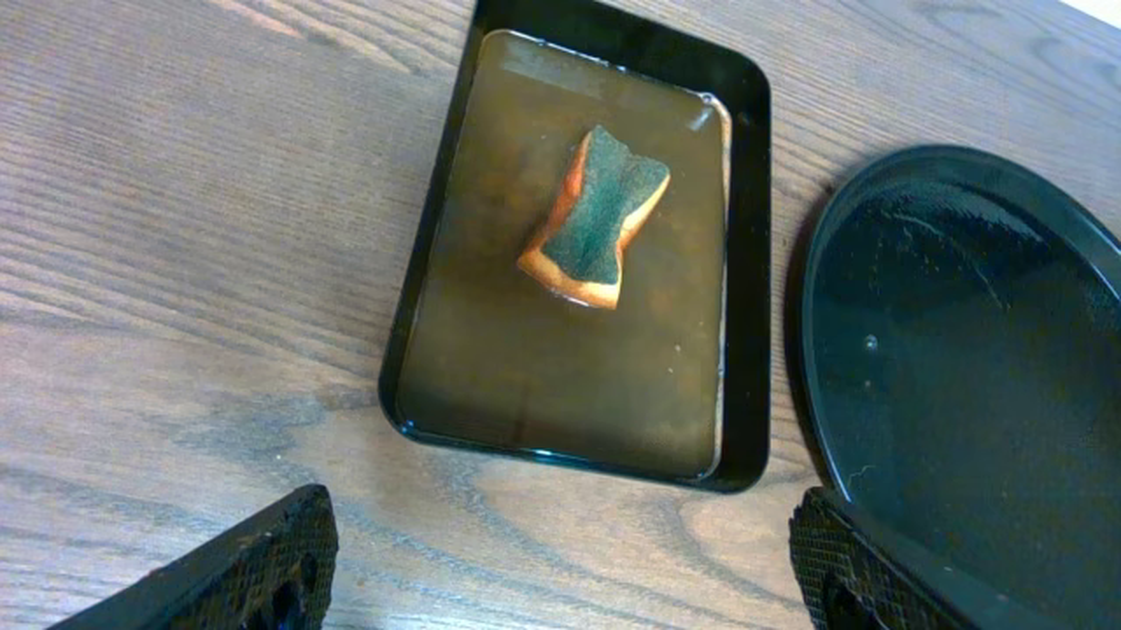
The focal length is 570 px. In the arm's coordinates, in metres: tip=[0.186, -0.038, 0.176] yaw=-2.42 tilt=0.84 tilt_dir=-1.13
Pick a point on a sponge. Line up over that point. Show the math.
Sponge: at (617, 181)
Where the gripper would land: (442, 515)
Error right in the picture ≈ 0.077 m
Error up in the picture ≈ 0.172 m
Picture right, in the arm's axes = (cos(yaw), sin(yaw)) = (cos(-2.42), sin(-2.42)) = (-0.751, -0.661)
Picture up, in the arm's axes = (-sin(yaw), cos(yaw)) = (0.661, -0.751)
Move = error right × picture right + error up × picture up = 0.077 × (-0.751, -0.661) + 0.172 × (0.661, -0.751) = (0.056, -0.180) m
Goal = tip + move = (0.186, -0.038) + (0.056, -0.180) = (0.242, -0.218) m
Length of the move = √(0.056² + (-0.180)²) = 0.189 m
Already lined up (within 0.02 m)? 0.189 ≥ 0.02, so no
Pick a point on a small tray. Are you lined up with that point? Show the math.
Small tray: at (585, 27)
Where the gripper would land: (442, 515)
Error right in the picture ≈ 0.060 m
Error up in the picture ≈ 0.280 m
Picture right, in the arm's axes = (cos(yaw), sin(yaw)) = (cos(-2.42), sin(-2.42)) = (-0.751, -0.661)
Picture up, in the arm's axes = (-sin(yaw), cos(yaw)) = (0.661, -0.751)
Move = error right × picture right + error up × picture up = 0.060 × (-0.751, -0.661) + 0.280 × (0.661, -0.751) = (0.140, -0.250) m
Goal = tip + move = (0.186, -0.038) + (0.140, -0.250) = (0.326, -0.288) m
Length of the move = √(0.140² + (-0.250)²) = 0.287 m
Lined up (within 0.02 m)? 0.287 ≥ 0.02, so no
